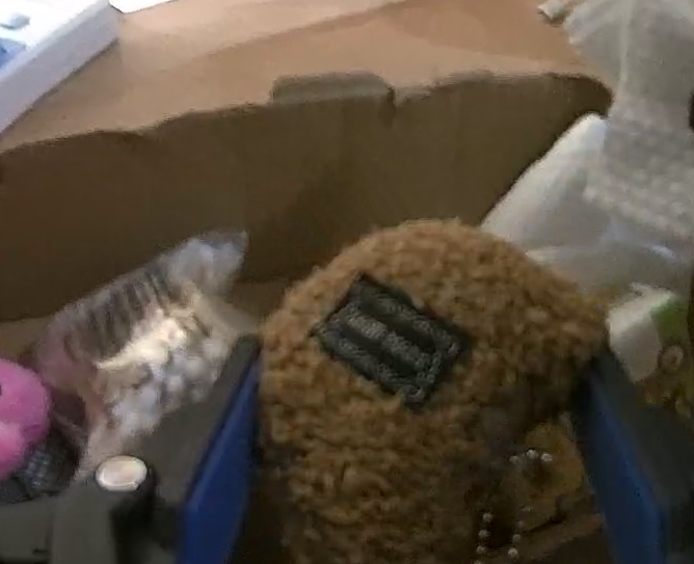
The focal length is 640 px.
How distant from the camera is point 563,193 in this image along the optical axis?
161 millimetres

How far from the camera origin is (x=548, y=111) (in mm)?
197

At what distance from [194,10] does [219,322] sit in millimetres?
265

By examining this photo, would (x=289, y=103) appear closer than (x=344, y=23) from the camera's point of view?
Yes

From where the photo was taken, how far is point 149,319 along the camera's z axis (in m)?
0.144

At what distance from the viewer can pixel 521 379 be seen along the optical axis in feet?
0.341

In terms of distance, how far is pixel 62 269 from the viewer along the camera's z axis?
0.613 ft

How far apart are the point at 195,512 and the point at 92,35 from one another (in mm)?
290

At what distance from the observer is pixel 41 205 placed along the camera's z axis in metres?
0.168

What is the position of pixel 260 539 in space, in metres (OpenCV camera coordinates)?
(-0.025, 0.071, 0.163)

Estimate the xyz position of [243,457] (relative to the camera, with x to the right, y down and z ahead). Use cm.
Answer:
(-1.7, 2.9, 10.0)

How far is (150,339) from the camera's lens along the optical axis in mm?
139

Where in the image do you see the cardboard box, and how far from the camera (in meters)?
[213,189], 0.182 meters

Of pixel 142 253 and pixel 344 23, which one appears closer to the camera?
pixel 142 253

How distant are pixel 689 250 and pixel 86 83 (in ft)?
0.911

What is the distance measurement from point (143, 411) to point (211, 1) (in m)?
0.289

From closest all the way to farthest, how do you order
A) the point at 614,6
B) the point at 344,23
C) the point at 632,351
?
the point at 614,6 → the point at 632,351 → the point at 344,23

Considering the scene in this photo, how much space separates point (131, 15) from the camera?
33.3cm
